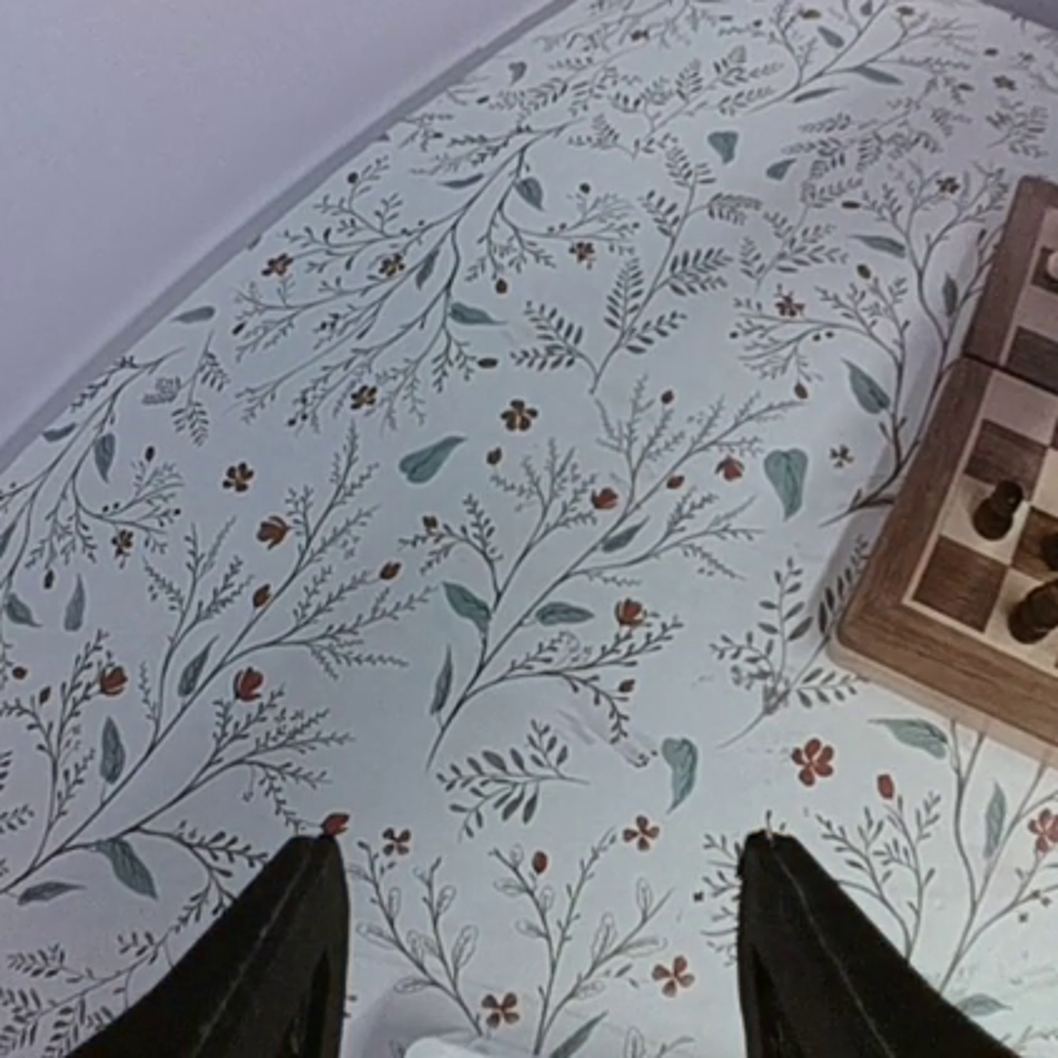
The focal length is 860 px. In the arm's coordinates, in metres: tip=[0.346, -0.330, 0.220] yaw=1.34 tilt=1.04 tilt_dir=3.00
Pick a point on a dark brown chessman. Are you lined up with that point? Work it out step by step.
Dark brown chessman: pixel (994, 517)
Spot straight below the gripper: (637, 921)
Offset right in the image ≈ 0.144 m
Offset up in the image ≈ 0.127 m
Image right, in the arm's axes = (cos(yaw), sin(yaw)) = (cos(1.34), sin(1.34)) = (0.229, 0.973)
Image up, in the arm's axes = (-sin(yaw), cos(yaw)) = (-0.973, 0.229)
Move = offset right × image right + offset up × image up = 0.144 × (0.229, 0.973) + 0.127 × (-0.973, 0.229) = (-0.091, 0.169) m
Goal = tip + move = (0.346, -0.330) + (-0.091, 0.169) = (0.255, -0.161) m
Distance to move = √((-0.091)² + 0.169²) = 0.192 m
Lined up (within 0.02 m)? 0.192 ≥ 0.02, so no
